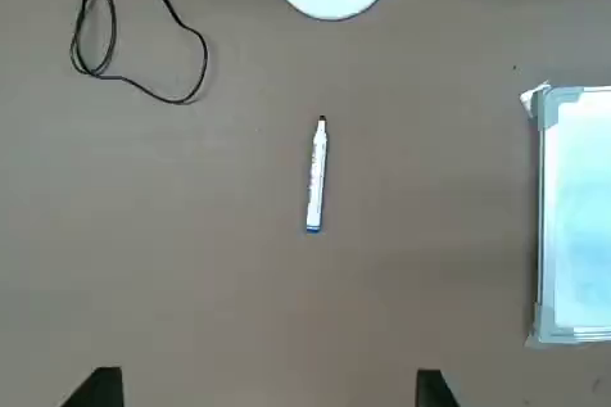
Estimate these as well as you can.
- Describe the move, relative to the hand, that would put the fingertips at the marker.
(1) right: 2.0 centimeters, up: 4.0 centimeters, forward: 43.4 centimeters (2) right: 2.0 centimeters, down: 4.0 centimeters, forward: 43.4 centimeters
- (1)
